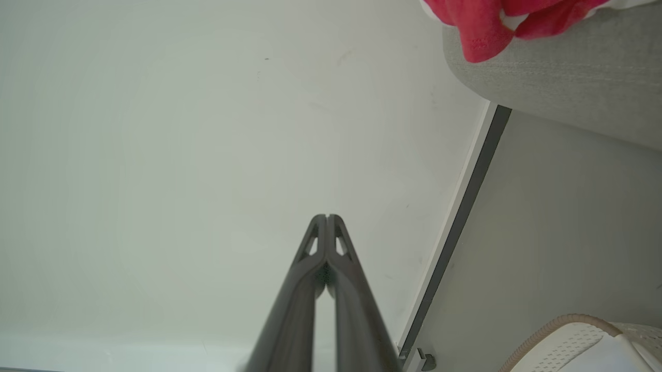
Question: Can you tell how far the seat @ (569,88) is from the camera? [inches]
Answer: 7.1

Question: Distance of the point at (335,97) from the lens? [inches]
Answer: 22.7

Question: Does the camera see the point at (394,89) at a greater distance than the point at (478,301)? True or false?
Answer: false

Question: Along the viewing direction, how far away is the point at (543,262)? [inches]
Answer: 20.2

Question: Is the camera closer to the point at (508,252) than to the point at (355,35)? True or false?
Answer: false

Question: So how far away from us is the point at (558,265) in this picture? [inches]
Answer: 18.8

Question: how far the seat @ (569,88) from the point at (355,35)
[inches]
Answer: 17.8

